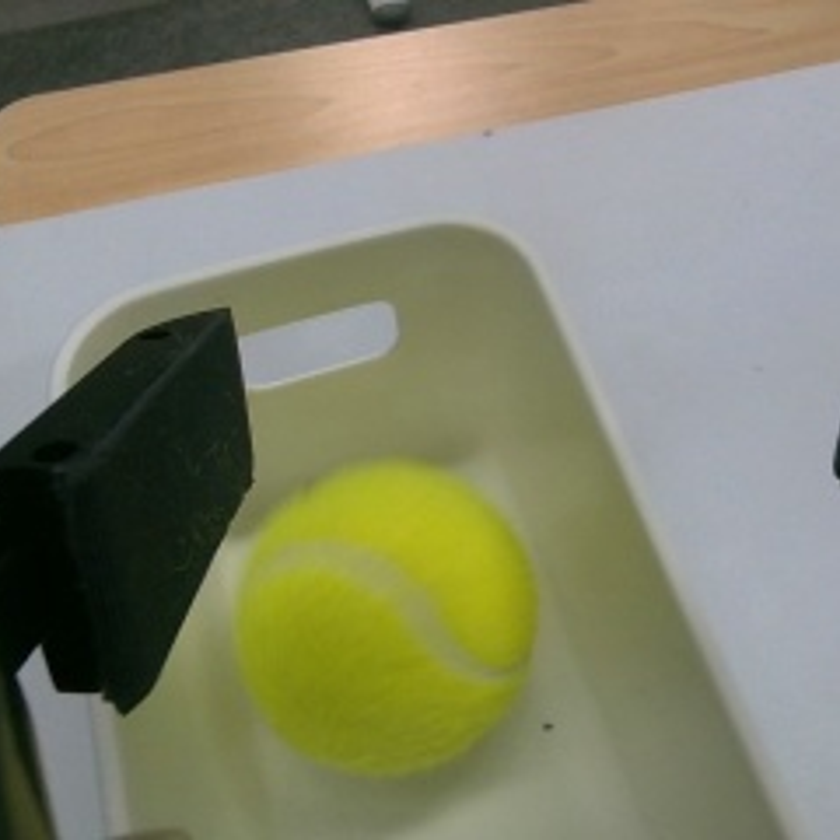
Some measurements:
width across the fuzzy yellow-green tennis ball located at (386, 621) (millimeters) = 64
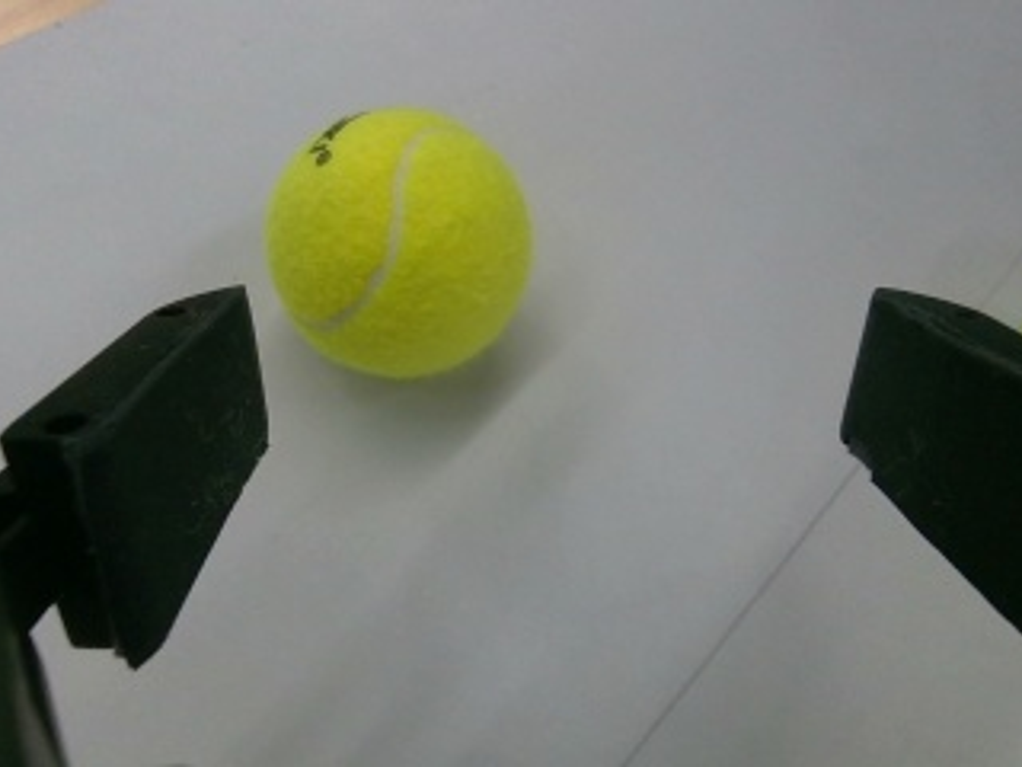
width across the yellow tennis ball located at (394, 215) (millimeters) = 60
